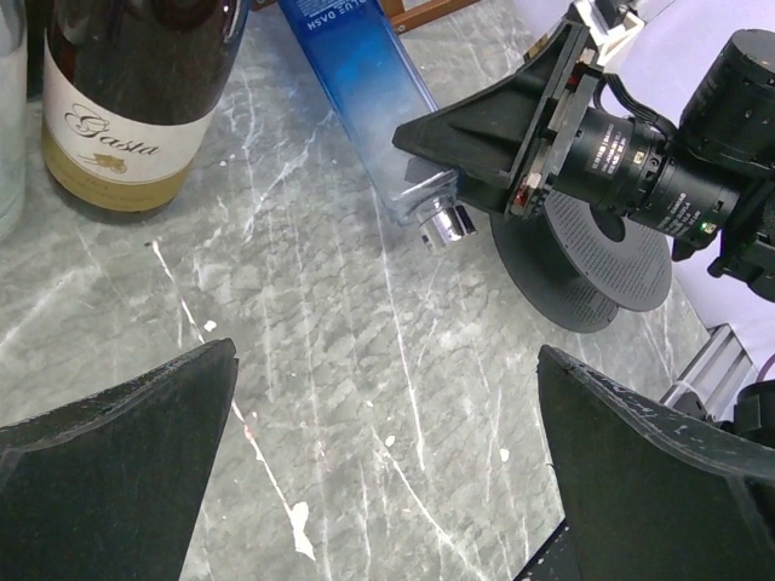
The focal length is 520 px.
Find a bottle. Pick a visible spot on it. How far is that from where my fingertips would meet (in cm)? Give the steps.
Where the fingertips would meet: at (385, 355), depth: about 14.9 cm
Bottle: at (138, 53), depth: about 20.5 cm
Ahead = object depth - fingertip depth = 20.5 - 14.9 = 5.6 cm
Right of the fingertips: about -10.0 cm
Down from the fingertips: about -11.3 cm
Straight-line distance = sqrt(ahead^2 + right^2 + down^2) = sqrt(5.6^2 + (-10.0)^2 + (-11.3)^2) = 16.1 cm
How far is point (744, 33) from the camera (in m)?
0.270
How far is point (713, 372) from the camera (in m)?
0.658
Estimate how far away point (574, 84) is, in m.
0.309
